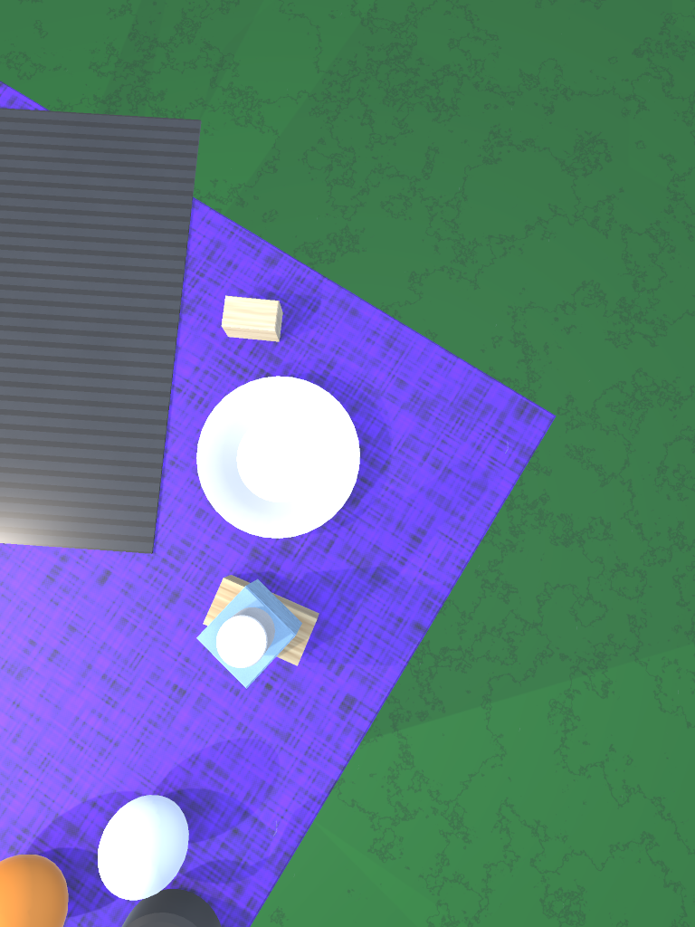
In this picture, how far from the camera is the spot at pixel 260,520? [mm] No need to be exact.
about 462 mm
Can you tell how far the block at pixel 252,318 is from the camera? [mm] No need to be exact.
about 469 mm
Has the cylinder at pixel 245,637 got more than 190 mm of space between it and the camera? True or false?
true
